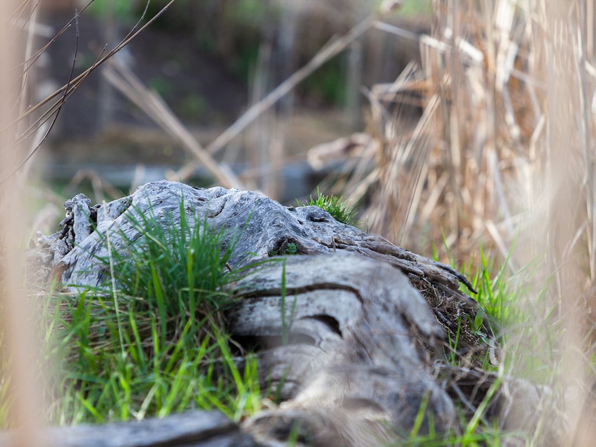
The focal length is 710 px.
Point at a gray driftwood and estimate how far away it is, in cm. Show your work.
Position in the image: (228, 215)
Endpoints: (42, 235), (470, 286)
Apparent span = √((470 − 42)² + (286 − 235)²) = 431 px
Physical span ≈ 75.0 cm
Depth = focal length × physical span ÷ apparent span = 710 × 75.0 ÷ 431 = 123.5 cm
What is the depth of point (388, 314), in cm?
102.1
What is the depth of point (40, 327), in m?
1.038
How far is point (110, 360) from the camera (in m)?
1.016
